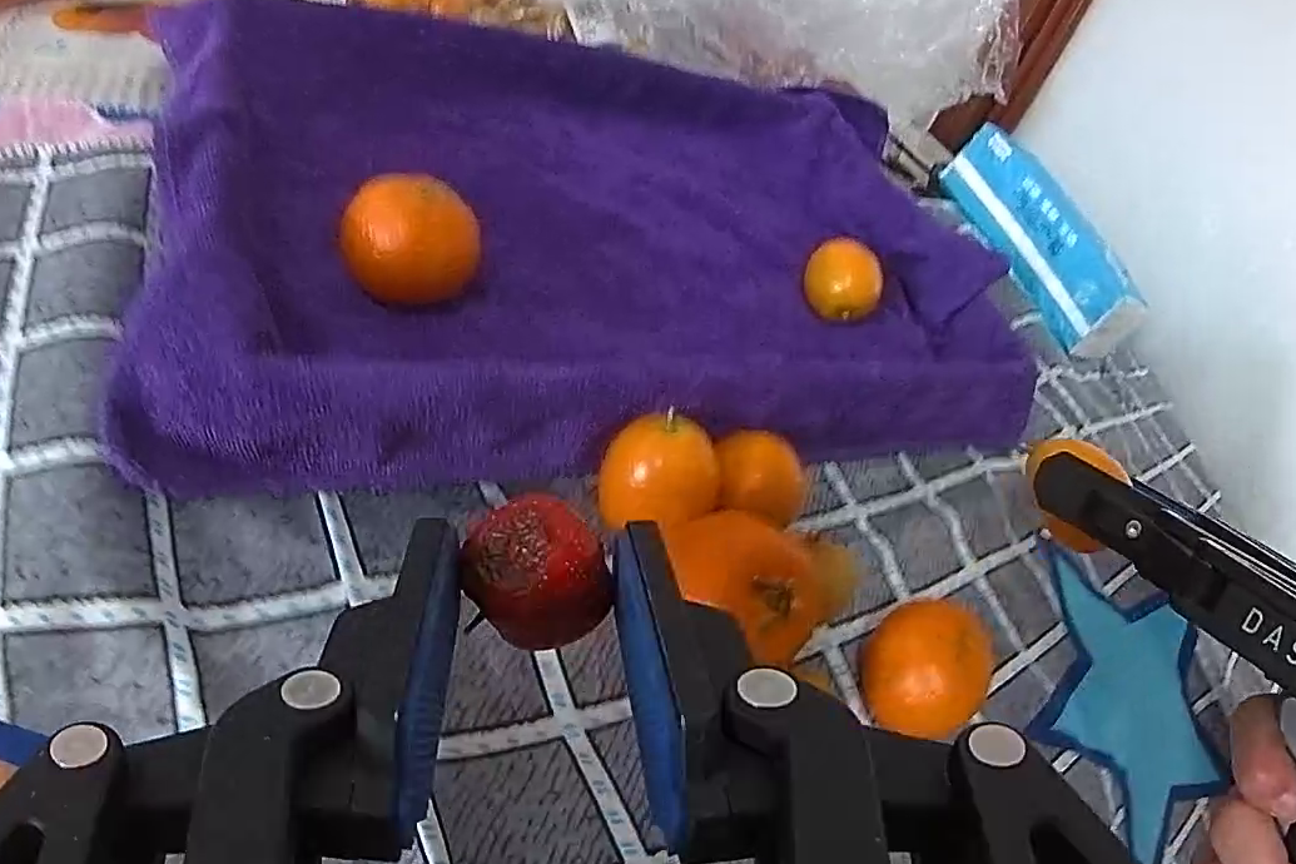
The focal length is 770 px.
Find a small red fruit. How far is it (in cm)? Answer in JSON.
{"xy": [534, 571], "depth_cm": 10.7}
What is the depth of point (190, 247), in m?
0.160
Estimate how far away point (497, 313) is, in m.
0.240
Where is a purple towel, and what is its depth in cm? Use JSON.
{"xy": [611, 178], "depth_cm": 32.4}
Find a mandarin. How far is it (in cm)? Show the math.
Pixel: (411, 239)
Endpoints: (338, 241), (481, 241)
Size in the image = 481 − 338 = 143 px
Real size ≈ 4.1 cm
Depth = focal length × real size / size in the image = 770 × 4.1 / 143 = 22.1 cm
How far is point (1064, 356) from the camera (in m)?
0.382
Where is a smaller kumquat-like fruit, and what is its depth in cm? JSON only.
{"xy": [842, 279], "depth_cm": 29.6}
